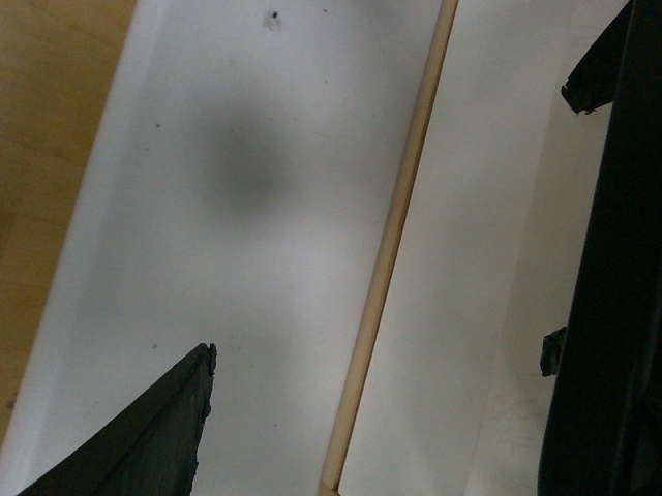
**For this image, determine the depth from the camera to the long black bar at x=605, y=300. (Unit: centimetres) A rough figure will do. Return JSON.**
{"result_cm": 8}

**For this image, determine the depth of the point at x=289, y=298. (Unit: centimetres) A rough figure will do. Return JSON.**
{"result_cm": 23}

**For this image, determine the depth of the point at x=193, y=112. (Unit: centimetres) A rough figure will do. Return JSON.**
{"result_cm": 20}

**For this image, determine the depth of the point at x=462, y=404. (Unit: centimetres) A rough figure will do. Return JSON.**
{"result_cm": 18}

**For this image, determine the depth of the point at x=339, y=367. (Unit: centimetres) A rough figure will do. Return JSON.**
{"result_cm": 25}

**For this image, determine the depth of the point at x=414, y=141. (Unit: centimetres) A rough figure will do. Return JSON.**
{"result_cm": 27}

